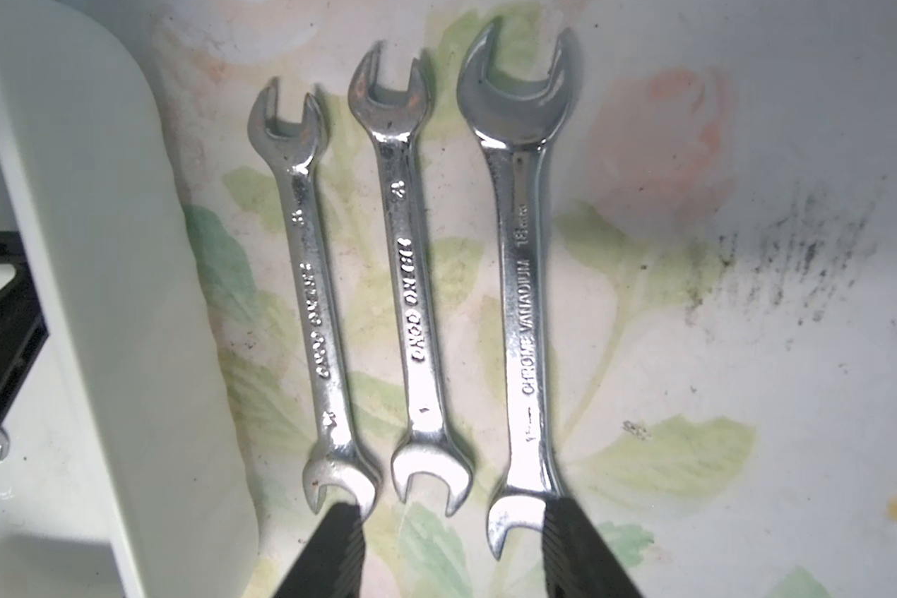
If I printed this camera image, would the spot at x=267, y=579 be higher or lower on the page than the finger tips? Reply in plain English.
In the camera image, the spot at x=267, y=579 appears lower than the finger tips.
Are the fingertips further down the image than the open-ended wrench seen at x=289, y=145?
Yes.
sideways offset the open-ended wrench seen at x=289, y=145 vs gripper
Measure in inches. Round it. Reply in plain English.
For the fingers to line up with the open-ended wrench seen at x=289, y=145, the hand should shift 2 in left.
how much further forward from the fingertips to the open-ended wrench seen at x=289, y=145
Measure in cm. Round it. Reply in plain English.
In the pointing direction, the distance still to close between the jaws and the open-ended wrench seen at x=289, y=145 is 10 cm.
